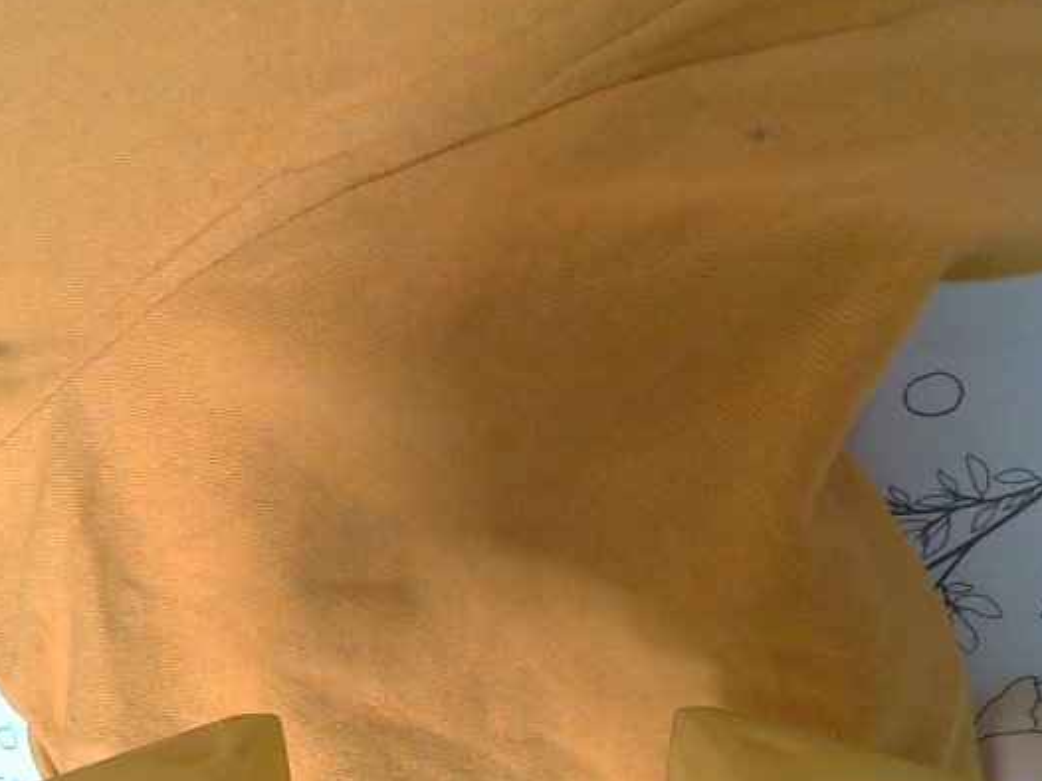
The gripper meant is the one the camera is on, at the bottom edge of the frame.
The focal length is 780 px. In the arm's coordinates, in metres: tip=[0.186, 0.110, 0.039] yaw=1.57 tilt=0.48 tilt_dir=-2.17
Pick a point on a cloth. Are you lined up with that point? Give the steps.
Cloth: at (373, 361)
Going straight down, the gripper lands at: (550, 650)
Gap right in the picture ≈ -0.027 m
Gap up in the picture ≈ 0.044 m
Picture right, in the arm's axes = (cos(yaw), sin(yaw)) = (cos(1.57), sin(1.57)) = (0.001, 1.000)
Picture up, in the arm's axes = (-sin(yaw), cos(yaw)) = (-1.000, 0.001)
Move = gap right · picture right + gap up · picture up = -0.027 · (0.001, 1.000) + 0.044 · (-1.000, 0.001) = (-0.044, -0.027) m
Target = tip + move = (0.186, 0.110) + (-0.044, -0.027) = (0.142, 0.083) m
Length of the move = √((-0.044)² + (-0.027)²) = 0.052 m
Lined up (within 0.02 m)? 0.052 ≥ 0.02, so no
